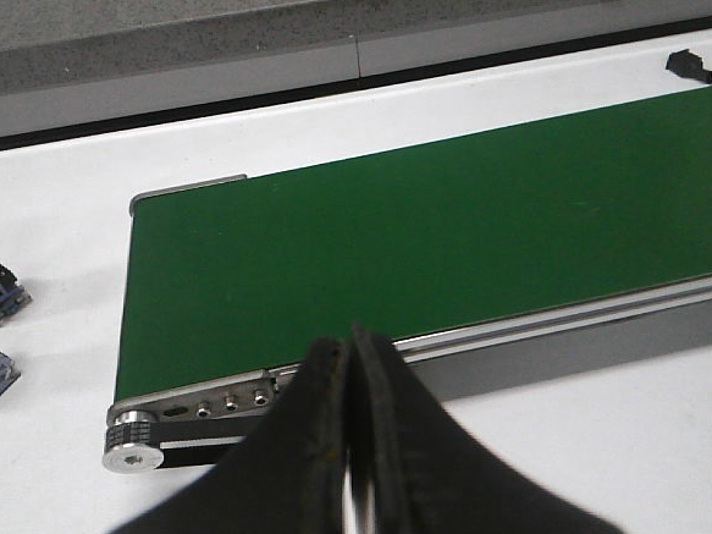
[request] Estimate how far from the lens point [656, 298] is.
a. 31.8 cm
b. 305.7 cm
c. 67.6 cm
d. 143.7 cm
[reply] a. 31.8 cm
[request] Does the camera see point [153, 111] from a shorter distance than point [462, 218]?
a. No
b. Yes
[reply] a. No
[request] Out of point [100, 279] and point [519, 474], which is closer in?
a. point [100, 279]
b. point [519, 474]
[reply] b. point [519, 474]
[request] Could you work out the distance between point [36, 45] and point [99, 127]?
a. 40.1 cm
b. 19.2 cm
c. 9.2 cm
[reply] c. 9.2 cm
[request] What's the z-distance of point [99, 127] from the camera?
a. 56.7 cm
b. 26.7 cm
c. 5.9 cm
d. 12.6 cm
[reply] a. 56.7 cm
[request] Compute the depth of point [36, 45] in camera coordinates.
a. 29.3 cm
b. 49.4 cm
[reply] b. 49.4 cm
[request] how far is point [462, 218] from point [100, 279] in real life
a. 56.3 cm
b. 13.0 cm
c. 6.3 cm
d. 27.1 cm
[reply] d. 27.1 cm
